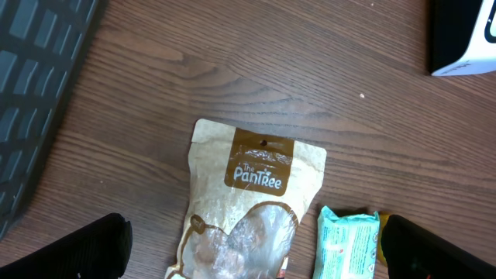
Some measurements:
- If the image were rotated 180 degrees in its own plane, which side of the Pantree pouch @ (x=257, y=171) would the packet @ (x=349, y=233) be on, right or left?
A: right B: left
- B
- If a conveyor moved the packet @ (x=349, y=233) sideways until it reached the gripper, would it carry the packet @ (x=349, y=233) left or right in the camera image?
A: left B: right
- A
